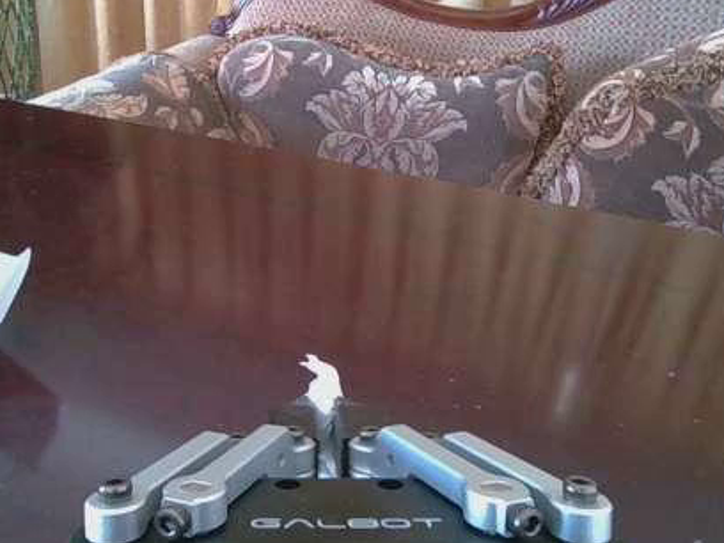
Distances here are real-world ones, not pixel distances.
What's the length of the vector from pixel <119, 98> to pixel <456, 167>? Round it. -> 0.7 metres
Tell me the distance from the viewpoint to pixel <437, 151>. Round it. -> 1.4 metres
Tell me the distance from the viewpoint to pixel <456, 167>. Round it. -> 1.4 metres
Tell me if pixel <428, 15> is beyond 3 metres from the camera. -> no
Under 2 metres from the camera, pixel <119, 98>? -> yes
